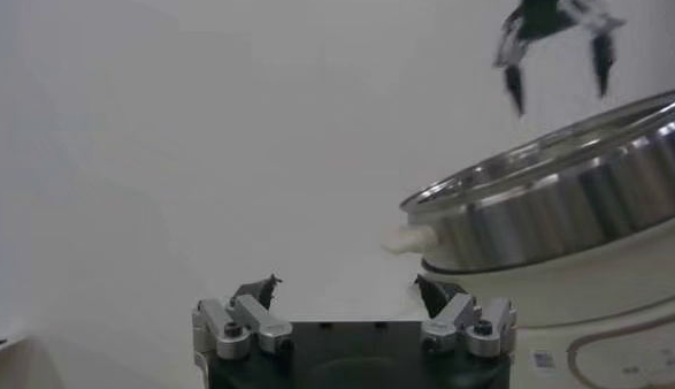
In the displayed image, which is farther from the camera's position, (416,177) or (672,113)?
(416,177)

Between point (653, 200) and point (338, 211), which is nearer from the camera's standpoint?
point (653, 200)

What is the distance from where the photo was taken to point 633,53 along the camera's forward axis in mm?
885

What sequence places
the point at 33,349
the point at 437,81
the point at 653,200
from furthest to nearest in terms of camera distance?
the point at 437,81 → the point at 33,349 → the point at 653,200

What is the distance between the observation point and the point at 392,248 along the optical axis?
37.3 cm

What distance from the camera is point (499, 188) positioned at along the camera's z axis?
12.15 inches

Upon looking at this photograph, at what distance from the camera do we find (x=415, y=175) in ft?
2.467

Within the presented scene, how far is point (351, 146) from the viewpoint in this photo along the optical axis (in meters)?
0.704

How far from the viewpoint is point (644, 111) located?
0.412 metres

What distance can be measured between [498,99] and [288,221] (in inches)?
20.03

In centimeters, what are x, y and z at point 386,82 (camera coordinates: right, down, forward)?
(9.2, -21.1, 72.2)

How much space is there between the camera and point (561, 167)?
0.943ft

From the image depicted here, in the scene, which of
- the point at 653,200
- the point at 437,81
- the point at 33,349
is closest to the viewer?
the point at 653,200

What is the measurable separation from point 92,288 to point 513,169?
2.203ft

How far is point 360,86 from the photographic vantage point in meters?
0.708

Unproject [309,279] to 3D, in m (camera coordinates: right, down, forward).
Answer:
(-0.051, 0.154, 0.687)

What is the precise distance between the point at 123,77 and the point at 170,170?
17.3 centimetres

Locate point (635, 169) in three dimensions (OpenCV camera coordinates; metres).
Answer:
(0.212, -0.018, 0.275)

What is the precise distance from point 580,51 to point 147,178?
0.935 meters

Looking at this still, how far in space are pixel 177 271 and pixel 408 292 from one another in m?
0.418

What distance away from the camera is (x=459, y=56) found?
789mm

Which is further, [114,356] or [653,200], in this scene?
[114,356]

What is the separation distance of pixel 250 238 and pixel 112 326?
0.880 feet
